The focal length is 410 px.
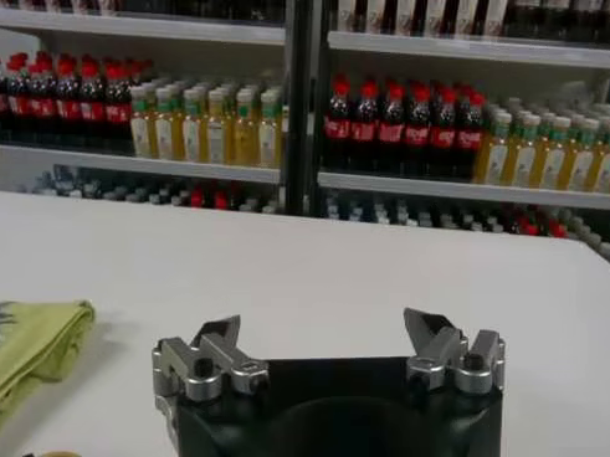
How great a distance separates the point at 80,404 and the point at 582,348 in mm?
451

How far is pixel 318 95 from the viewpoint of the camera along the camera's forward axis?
3.314 feet

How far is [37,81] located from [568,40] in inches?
54.81

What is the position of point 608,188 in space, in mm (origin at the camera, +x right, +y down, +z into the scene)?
(813, -108, 1077)

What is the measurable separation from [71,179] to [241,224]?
3.384ft

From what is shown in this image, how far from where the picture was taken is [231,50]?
52.97 inches

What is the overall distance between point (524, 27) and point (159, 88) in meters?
0.95

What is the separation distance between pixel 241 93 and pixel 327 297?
0.81 meters

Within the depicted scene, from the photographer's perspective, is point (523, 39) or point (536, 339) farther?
point (523, 39)

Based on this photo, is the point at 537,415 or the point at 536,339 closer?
the point at 537,415

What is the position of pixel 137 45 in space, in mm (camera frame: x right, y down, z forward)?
(-551, -602, 1368)

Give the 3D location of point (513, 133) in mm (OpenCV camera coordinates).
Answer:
(555, -252, 1079)

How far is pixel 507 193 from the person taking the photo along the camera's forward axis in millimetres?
1084

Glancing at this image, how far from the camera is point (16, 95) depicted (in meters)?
1.15

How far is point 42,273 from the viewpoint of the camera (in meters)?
0.47

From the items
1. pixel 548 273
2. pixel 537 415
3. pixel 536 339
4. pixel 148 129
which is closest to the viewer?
pixel 537 415

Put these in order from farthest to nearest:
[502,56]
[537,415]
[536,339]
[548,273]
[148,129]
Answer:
1. [148,129]
2. [502,56]
3. [548,273]
4. [536,339]
5. [537,415]

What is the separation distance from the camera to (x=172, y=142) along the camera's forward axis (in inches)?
45.55

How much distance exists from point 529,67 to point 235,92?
3.018ft

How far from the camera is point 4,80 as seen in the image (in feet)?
3.77

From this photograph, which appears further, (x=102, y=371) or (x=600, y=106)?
(x=600, y=106)

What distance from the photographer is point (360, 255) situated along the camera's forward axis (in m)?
0.55

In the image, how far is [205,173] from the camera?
115.5cm
